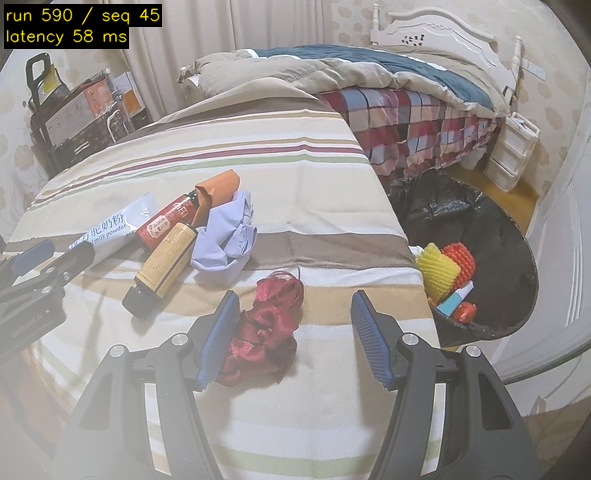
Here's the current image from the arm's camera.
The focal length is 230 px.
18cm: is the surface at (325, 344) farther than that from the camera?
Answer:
no
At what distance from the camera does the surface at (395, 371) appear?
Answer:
approx. 6.0cm
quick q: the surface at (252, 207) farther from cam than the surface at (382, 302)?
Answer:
yes
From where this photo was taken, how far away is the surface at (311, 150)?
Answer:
approx. 23.0cm
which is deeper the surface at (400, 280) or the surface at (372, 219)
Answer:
the surface at (372, 219)
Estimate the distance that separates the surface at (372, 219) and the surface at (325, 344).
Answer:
approx. 9.6cm
